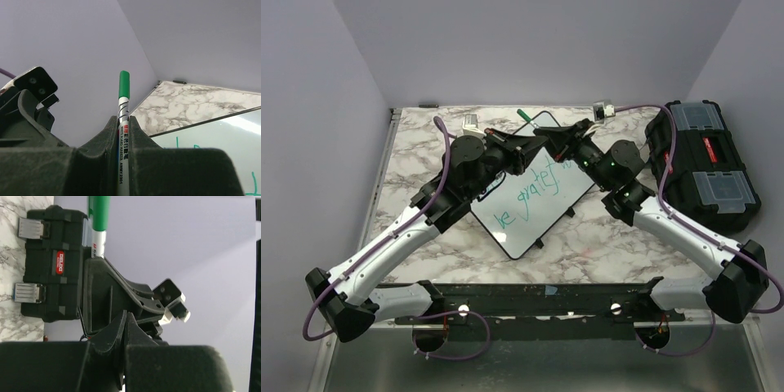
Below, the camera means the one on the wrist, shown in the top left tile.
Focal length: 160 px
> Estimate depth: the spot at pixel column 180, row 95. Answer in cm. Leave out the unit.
73
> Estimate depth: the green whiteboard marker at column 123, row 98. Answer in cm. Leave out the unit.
15
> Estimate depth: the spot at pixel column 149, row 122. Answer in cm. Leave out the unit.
69
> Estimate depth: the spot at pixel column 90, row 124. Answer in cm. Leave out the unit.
76
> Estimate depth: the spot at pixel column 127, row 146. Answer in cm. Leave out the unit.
11
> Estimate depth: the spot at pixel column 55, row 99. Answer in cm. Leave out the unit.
23
